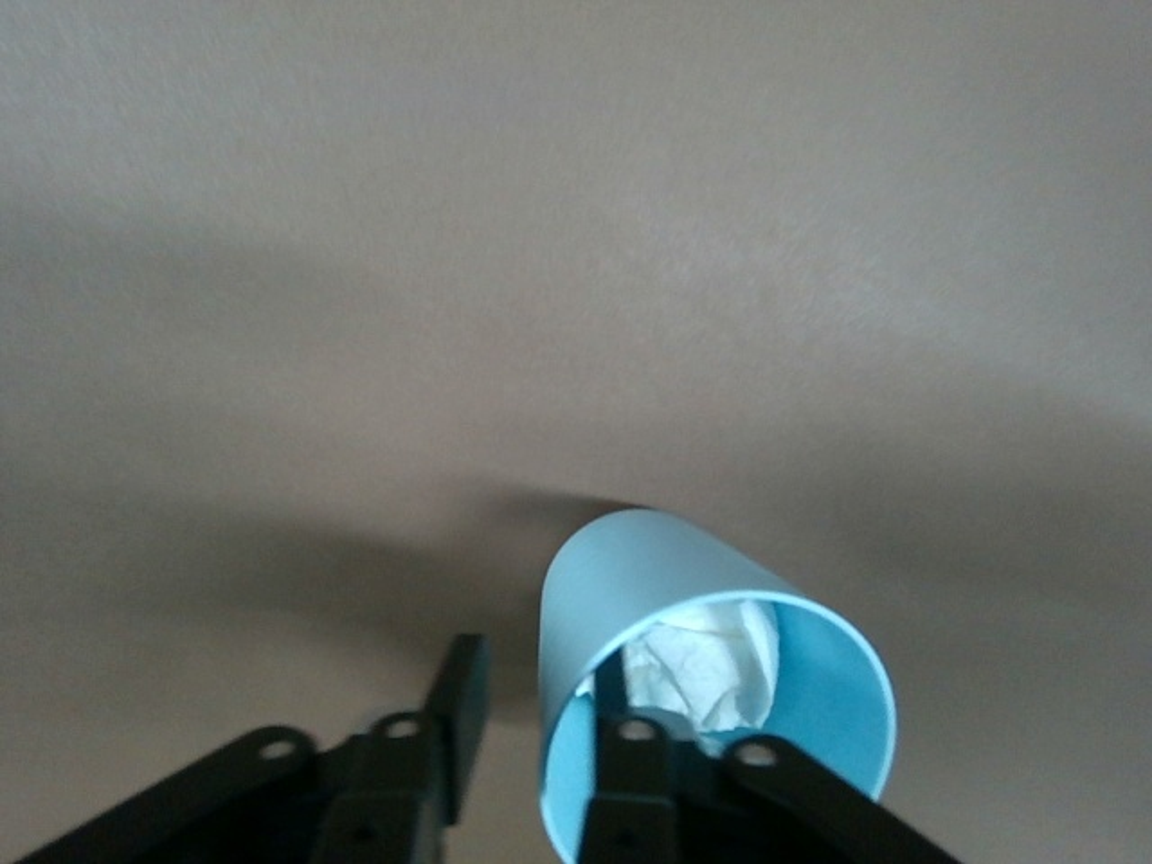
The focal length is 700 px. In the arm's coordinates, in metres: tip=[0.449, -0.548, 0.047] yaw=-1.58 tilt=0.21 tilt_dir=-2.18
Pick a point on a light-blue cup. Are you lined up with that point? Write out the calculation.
Light-blue cup: at (638, 566)
Where the gripper would land: (537, 703)
Gap right in the picture ≈ 0.024 m
Gap up in the picture ≈ 0.033 m
Picture right, in the arm's axes = (cos(yaw), sin(yaw)) = (cos(-1.58), sin(-1.58)) = (-0.009, -1.000)
Picture up, in the arm's axes = (-sin(yaw), cos(yaw)) = (1.000, -0.009)
Move = gap right × picture right + gap up × picture up = 0.024 × (-0.009, -1.000) + 0.033 × (1.000, -0.009) = (0.033, -0.024) m
Target = tip + move = (0.449, -0.548) + (0.033, -0.024) = (0.482, -0.572) m
Length of the move = √(0.033² + (-0.024)²) = 0.041 m
Lined up (within 0.02 m)? 0.041 ≥ 0.02, so no
